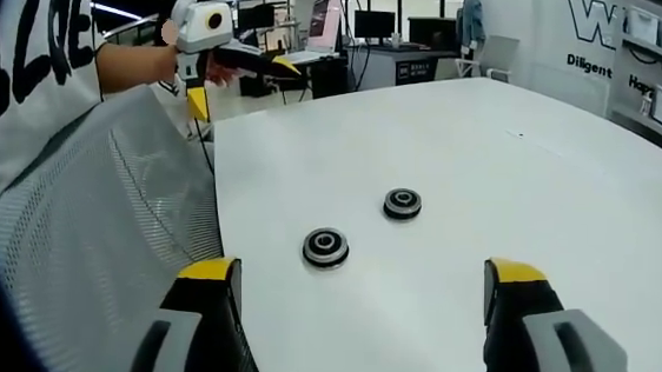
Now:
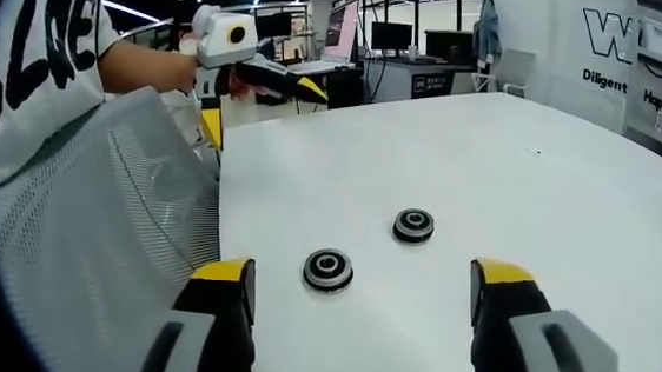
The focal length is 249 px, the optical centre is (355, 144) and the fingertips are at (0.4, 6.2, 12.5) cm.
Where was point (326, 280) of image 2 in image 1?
[324, 257]
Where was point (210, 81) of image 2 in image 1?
[191, 65]
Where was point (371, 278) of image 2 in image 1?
[365, 255]
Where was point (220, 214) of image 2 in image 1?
[218, 203]
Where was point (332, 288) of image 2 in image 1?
[330, 264]
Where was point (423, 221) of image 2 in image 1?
[411, 200]
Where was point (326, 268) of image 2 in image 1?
[324, 246]
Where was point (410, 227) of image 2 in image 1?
[399, 205]
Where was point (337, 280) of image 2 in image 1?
[334, 256]
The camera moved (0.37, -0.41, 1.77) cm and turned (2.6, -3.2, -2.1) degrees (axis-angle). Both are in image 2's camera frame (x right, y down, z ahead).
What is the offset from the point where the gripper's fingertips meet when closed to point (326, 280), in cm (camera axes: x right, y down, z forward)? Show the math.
Match in image 1: (324, 257)
Lens distortion: too large to triangulate
Estimated depth ≈ 18.5 cm
Right of the camera ≈ -2.4 cm
Down from the camera ≈ 11.4 cm
From the fingertips = (right, down, depth) − fingertips = (-2.4, 11.4, 18.5) − (0.4, 6.2, 12.5) = (-2.8, 5.2, 6.0) cm
Between the fingers? no
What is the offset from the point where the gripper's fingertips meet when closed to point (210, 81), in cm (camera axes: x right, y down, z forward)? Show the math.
Match in image 1: (191, 65)
Lens distortion: too large to triangulate
Estimated depth ≈ 26.4 cm
Right of the camera ≈ -18.0 cm
Down from the camera ≈ -7.8 cm
From the fingertips = (right, down, depth) − fingertips = (-18.0, -7.8, 26.4) − (0.4, 6.2, 12.5) = (-18.4, -14.0, 13.9) cm
Between the fingers? no
